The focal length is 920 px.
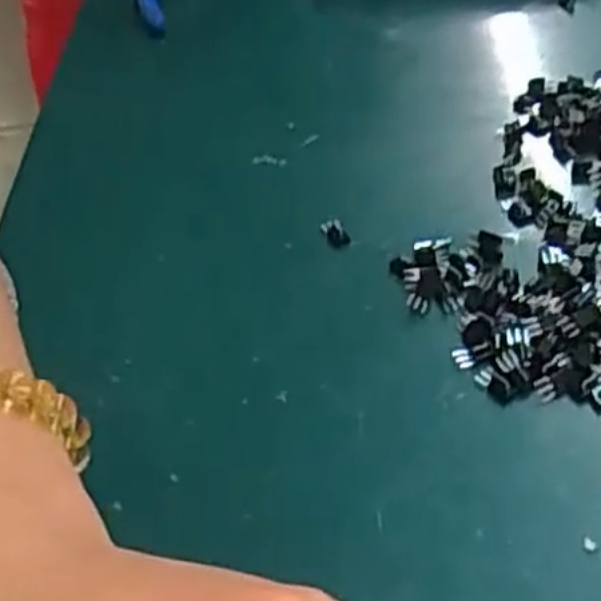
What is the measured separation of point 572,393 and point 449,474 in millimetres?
43

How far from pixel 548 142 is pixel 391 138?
2.45 inches

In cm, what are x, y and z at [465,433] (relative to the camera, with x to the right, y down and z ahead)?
(4.5, 3.6, 25.2)

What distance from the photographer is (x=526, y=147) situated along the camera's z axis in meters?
0.34

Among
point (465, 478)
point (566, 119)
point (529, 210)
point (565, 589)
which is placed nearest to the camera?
point (565, 589)

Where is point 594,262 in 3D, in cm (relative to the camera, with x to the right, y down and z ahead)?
(9.2, -1.2, 28.6)

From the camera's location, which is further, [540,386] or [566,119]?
[566,119]

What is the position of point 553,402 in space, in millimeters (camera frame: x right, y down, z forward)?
(70, 28, 254)

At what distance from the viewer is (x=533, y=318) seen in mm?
270

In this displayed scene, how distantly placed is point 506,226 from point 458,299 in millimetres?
44

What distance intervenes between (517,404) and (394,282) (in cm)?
6.1

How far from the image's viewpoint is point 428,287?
0.962 ft

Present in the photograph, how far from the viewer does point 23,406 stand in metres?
0.21

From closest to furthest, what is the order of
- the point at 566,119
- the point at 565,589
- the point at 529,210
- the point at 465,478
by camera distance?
the point at 565,589 → the point at 465,478 → the point at 529,210 → the point at 566,119

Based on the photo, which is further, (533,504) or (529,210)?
(529,210)

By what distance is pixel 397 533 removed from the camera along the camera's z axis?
231mm

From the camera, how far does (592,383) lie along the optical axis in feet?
0.83

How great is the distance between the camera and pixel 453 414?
25.7cm

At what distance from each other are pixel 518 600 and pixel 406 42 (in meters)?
0.27

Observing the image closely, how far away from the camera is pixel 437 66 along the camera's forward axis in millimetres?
392

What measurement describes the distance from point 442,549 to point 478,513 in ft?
0.04

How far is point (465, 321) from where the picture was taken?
0.908 ft

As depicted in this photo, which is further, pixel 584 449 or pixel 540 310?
pixel 540 310
